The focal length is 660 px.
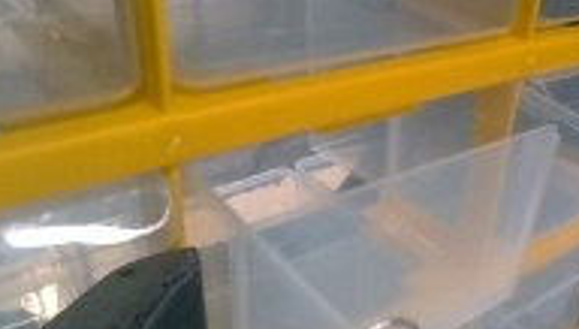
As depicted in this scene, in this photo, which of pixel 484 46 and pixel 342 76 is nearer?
pixel 342 76

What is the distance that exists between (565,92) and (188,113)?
14.1 cm

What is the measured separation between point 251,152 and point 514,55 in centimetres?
9.5

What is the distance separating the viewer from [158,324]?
83 millimetres

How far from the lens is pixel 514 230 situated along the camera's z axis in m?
0.213

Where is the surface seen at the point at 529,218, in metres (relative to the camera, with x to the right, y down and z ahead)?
(0.082, 0.018, 0.214)

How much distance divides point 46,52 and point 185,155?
0.033 metres

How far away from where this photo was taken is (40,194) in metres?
0.137

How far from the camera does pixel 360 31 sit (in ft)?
0.584

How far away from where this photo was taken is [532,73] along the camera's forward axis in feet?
0.702

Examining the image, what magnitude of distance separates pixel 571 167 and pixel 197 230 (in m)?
0.120

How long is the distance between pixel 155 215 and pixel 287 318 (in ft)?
0.135

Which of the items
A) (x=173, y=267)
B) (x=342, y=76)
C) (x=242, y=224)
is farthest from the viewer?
(x=342, y=76)

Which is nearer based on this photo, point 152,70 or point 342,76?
point 152,70

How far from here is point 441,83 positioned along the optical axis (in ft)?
0.626

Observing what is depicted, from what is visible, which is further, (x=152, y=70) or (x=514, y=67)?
(x=514, y=67)

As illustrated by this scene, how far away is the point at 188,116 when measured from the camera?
0.149 metres

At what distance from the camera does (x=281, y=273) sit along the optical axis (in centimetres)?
12.9

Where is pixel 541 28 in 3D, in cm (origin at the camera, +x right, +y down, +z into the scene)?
(8.7, -4.7, 22.0)

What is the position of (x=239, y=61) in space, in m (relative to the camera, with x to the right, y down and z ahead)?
(-0.011, -0.023, 0.159)

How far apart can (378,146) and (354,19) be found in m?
0.041

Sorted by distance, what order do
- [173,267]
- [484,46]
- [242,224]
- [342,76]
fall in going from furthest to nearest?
1. [484,46]
2. [342,76]
3. [242,224]
4. [173,267]

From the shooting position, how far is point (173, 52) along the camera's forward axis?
14.8 cm
